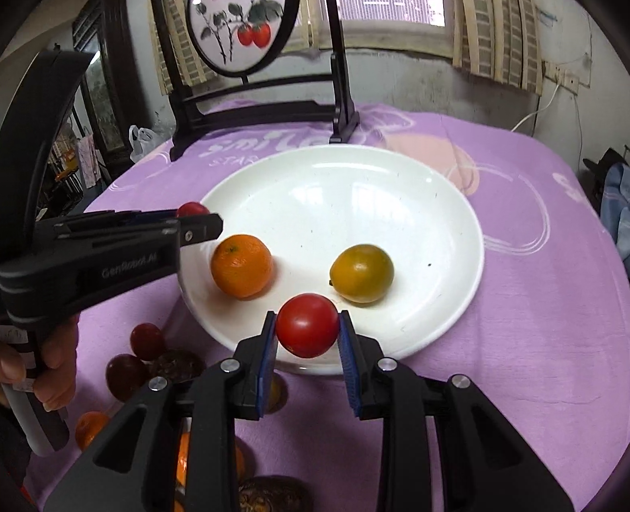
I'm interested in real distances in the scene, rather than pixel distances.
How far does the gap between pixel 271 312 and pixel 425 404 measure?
0.08m

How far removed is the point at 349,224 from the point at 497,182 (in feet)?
0.66

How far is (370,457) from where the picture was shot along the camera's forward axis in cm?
10.5

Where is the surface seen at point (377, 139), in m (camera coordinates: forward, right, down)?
(0.336, 0.096, -0.175)

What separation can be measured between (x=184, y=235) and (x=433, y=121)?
0.43m

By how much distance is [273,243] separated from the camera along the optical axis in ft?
0.72

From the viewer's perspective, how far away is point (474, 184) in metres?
0.23

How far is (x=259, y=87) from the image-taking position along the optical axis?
1.116 ft

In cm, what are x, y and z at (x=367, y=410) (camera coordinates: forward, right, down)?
(6.2, 1.6, 4.6)

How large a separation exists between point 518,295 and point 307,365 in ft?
0.57

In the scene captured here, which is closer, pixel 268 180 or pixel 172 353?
pixel 172 353

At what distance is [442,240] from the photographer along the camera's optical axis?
0.632 ft

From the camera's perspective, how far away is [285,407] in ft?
0.43

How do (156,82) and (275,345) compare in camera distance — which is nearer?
(275,345)

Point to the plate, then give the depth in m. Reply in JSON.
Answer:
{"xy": [453, 219], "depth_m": 0.194}

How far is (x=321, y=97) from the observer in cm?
85.7

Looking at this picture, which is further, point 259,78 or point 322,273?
point 259,78

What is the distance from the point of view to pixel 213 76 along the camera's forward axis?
2.704 feet
